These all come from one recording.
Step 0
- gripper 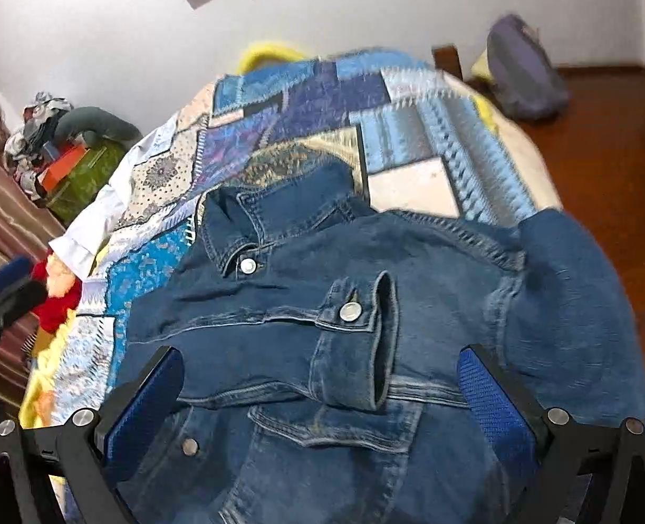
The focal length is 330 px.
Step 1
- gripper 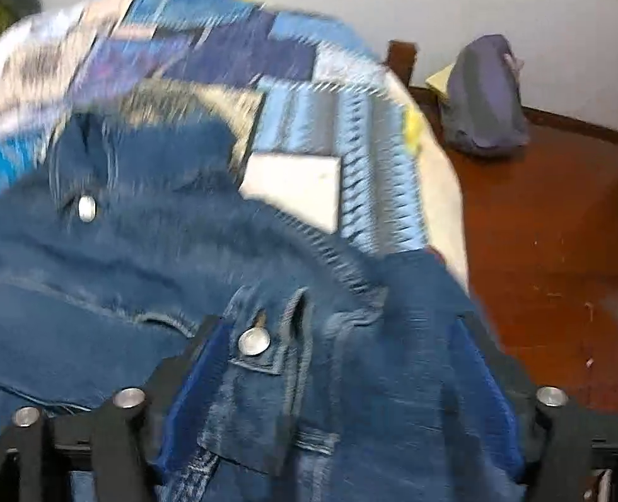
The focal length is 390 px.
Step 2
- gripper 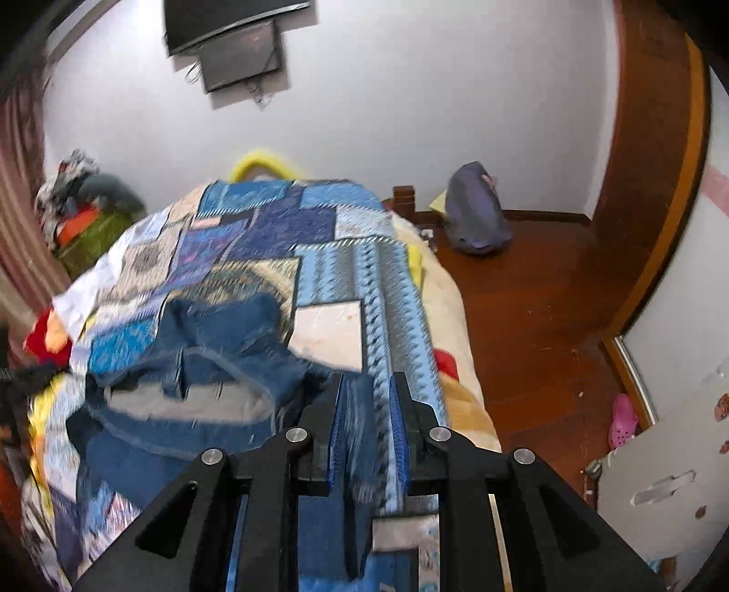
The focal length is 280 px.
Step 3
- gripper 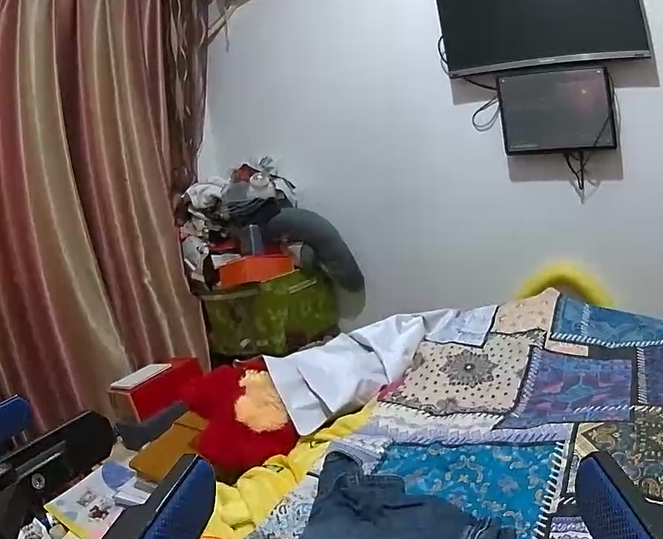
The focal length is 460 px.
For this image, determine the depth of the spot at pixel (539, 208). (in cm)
155.6cm.
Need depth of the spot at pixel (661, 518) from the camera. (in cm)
6.6cm.
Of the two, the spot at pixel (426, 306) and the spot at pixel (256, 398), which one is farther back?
The spot at pixel (426, 306).
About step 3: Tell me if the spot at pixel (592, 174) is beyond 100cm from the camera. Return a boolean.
True
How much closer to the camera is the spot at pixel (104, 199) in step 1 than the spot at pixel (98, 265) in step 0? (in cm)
25.5cm.
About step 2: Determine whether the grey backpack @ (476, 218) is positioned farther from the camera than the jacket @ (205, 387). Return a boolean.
True
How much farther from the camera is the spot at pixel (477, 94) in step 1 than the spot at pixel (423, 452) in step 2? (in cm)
116.7cm.
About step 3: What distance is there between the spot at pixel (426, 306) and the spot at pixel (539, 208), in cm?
64.4cm.
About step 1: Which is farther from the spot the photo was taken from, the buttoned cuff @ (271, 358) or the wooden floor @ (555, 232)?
The wooden floor.
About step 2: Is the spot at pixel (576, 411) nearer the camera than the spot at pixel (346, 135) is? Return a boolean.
True
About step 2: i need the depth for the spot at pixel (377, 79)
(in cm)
100.5cm.
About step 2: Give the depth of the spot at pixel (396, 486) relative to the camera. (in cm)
20.8cm.
